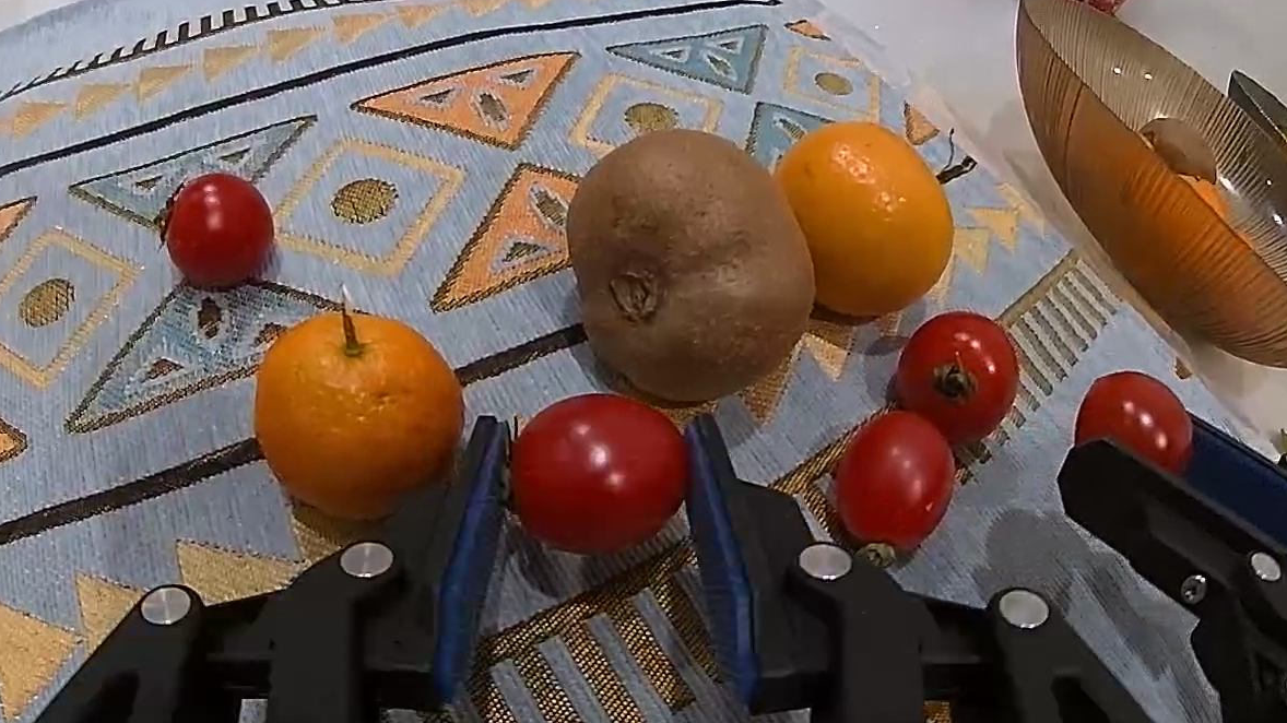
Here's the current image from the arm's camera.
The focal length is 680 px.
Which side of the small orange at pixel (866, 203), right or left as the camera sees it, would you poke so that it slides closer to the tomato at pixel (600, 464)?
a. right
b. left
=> a
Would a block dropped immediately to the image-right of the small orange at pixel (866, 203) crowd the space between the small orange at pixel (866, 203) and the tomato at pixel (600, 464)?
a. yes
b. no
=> b
